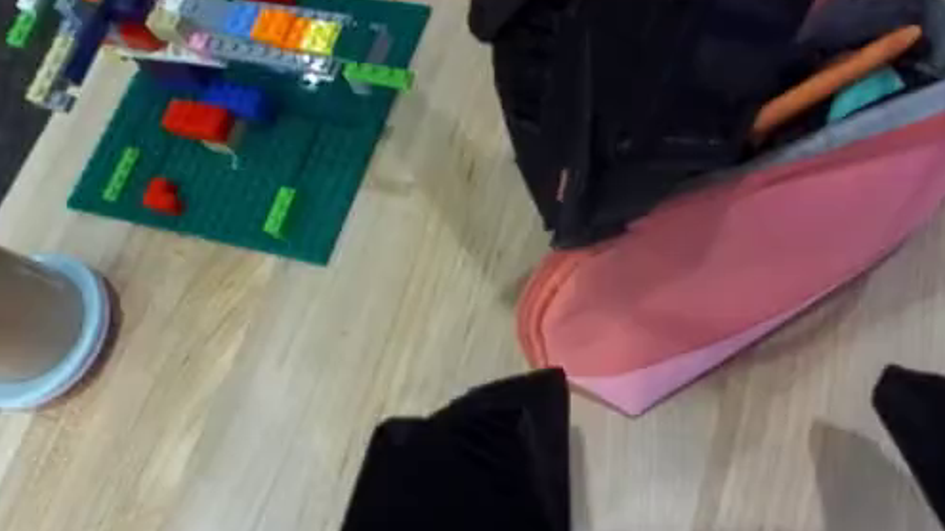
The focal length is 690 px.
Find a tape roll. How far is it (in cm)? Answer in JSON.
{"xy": [18, 319], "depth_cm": 30.6}
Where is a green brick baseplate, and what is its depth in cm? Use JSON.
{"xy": [249, 148], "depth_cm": 36.9}
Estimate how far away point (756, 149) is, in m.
0.292
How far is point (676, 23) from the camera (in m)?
0.142
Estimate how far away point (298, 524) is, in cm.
30.5
